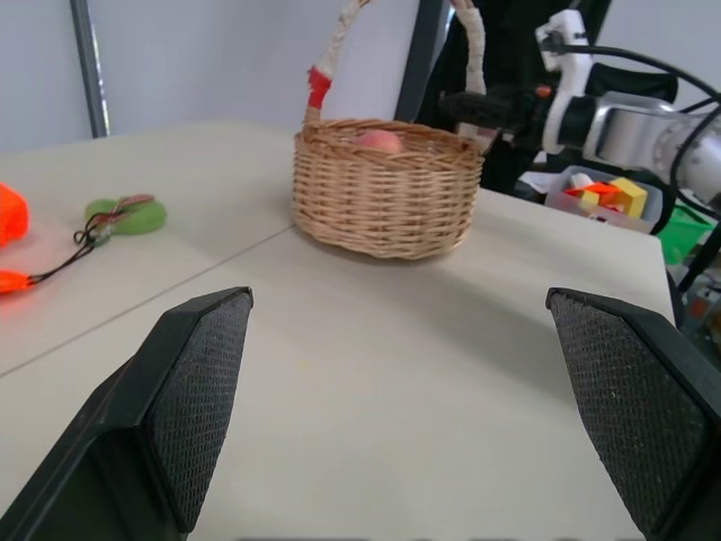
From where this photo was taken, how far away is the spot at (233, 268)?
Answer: roughly 38.6 cm
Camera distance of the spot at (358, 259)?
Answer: roughly 43.0 cm
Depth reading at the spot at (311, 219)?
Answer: roughly 43.3 cm
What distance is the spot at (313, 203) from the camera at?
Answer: roughly 42.4 cm
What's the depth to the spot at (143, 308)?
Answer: roughly 32.2 cm
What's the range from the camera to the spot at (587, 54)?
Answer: roughly 38.0 cm
